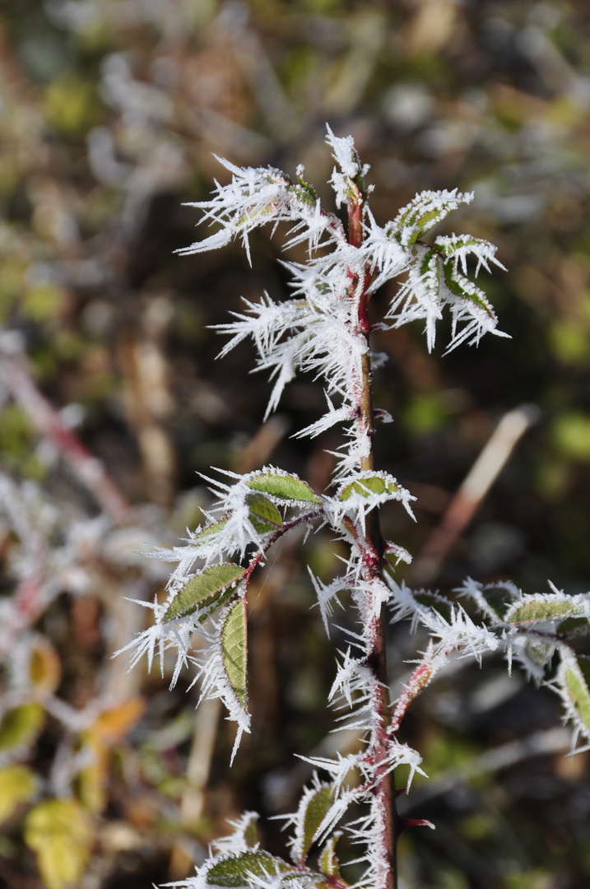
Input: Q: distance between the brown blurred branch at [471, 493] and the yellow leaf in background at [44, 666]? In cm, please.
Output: roughly 13.9 centimeters
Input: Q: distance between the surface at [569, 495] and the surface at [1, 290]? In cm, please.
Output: roughly 22.2 centimeters
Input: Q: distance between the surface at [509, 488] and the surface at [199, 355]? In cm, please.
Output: roughly 12.2 centimeters
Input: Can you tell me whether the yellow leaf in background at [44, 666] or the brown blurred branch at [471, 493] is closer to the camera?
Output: the yellow leaf in background
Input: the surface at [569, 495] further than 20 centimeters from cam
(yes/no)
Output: yes
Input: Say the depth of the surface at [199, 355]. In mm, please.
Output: roughly 426 millimeters
